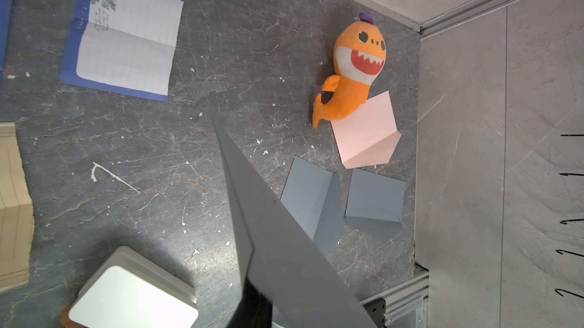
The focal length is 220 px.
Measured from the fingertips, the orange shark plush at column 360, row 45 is 16.9 inches away.
